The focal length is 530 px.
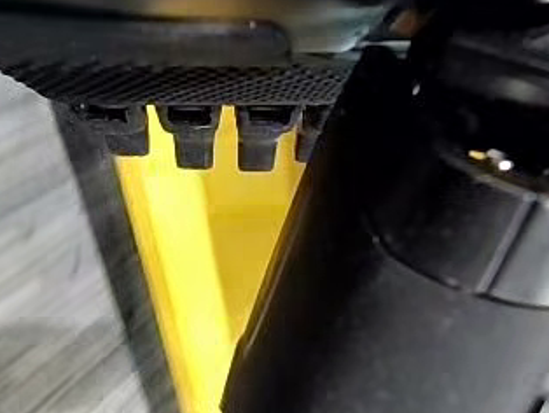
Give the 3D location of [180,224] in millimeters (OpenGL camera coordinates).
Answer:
(-124, -25, -698)

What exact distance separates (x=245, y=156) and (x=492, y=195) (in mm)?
121

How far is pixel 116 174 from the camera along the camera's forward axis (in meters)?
0.840

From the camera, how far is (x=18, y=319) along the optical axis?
2.460ft

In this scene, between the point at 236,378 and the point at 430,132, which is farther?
the point at 236,378

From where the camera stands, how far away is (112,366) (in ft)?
3.074

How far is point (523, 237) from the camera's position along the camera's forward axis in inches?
2.20

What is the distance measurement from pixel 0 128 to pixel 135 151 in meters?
0.604

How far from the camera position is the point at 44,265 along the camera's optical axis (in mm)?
766

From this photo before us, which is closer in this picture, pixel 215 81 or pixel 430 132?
pixel 430 132

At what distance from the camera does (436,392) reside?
0.212 feet

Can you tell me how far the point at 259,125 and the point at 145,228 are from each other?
1.846 ft

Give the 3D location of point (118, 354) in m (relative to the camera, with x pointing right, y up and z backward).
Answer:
(-0.280, -0.265, -0.939)

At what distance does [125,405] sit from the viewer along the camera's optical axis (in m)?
0.990

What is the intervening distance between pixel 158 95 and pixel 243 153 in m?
0.071

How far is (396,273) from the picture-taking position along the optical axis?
0.060m

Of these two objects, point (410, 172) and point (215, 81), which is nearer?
point (410, 172)

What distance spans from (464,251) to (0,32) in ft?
0.192

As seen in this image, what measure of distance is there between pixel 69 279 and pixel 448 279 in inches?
32.64

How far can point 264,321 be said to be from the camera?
74 millimetres

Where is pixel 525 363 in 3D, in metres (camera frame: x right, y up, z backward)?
(0.029, -0.018, -0.063)

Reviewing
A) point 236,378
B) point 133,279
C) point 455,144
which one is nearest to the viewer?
point 455,144

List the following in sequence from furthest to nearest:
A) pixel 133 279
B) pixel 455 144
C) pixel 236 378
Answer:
pixel 133 279
pixel 236 378
pixel 455 144
